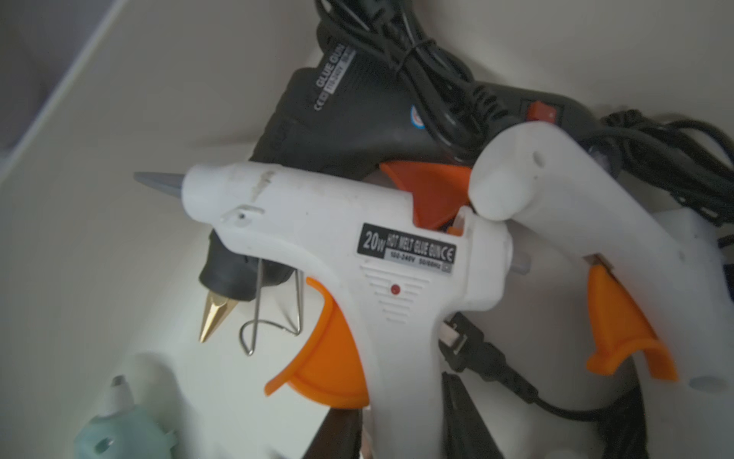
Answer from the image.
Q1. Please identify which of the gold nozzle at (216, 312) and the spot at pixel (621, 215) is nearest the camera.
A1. the spot at pixel (621, 215)

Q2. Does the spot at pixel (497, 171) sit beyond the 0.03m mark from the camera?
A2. yes

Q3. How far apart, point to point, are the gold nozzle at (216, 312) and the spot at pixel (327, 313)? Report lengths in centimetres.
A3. around 6.7cm

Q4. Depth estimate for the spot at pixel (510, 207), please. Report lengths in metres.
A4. around 0.072m

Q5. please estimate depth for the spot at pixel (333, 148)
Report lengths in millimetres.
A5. around 107mm

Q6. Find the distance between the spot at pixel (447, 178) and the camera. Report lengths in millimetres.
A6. around 105mm

